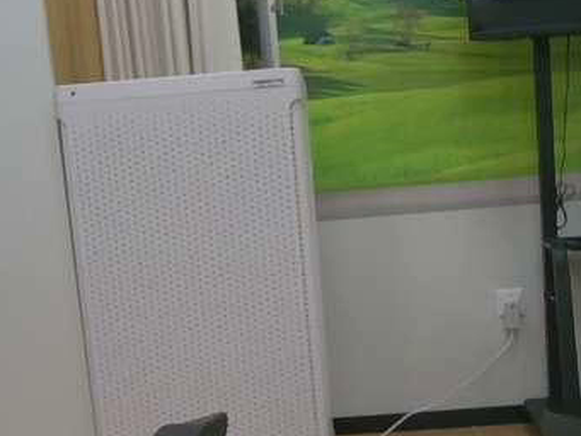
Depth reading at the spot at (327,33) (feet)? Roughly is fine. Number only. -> 7
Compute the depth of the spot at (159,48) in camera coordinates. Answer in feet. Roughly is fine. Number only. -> 6
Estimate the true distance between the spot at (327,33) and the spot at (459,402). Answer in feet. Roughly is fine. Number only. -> 4
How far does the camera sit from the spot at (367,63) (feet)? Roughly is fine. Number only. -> 7
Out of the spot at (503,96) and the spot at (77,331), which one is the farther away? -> spot at (503,96)
